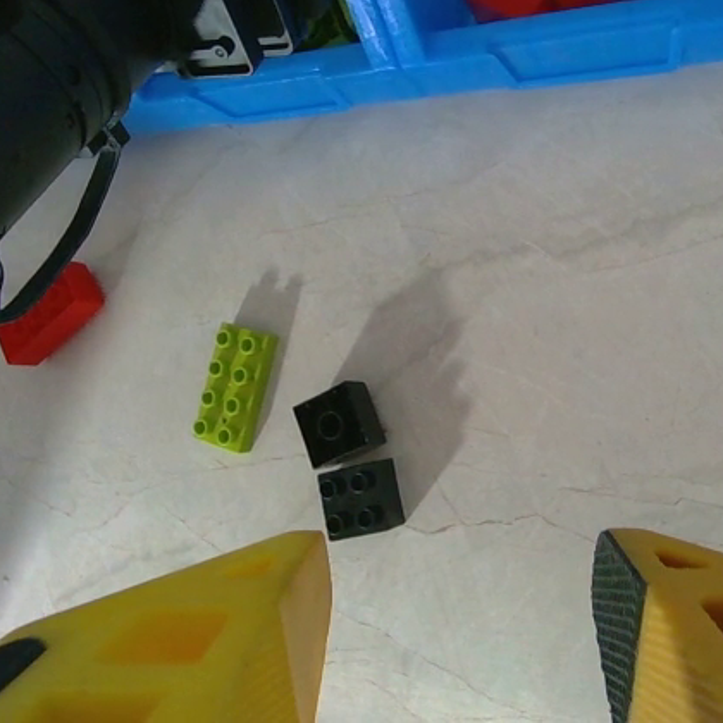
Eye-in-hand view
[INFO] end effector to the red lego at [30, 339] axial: 27.5 cm.
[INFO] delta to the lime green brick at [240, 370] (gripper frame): 11.2 cm left, 10.9 cm down, 23.1 cm forward.
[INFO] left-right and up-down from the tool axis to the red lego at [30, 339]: 24.9 cm left, 11.5 cm down.
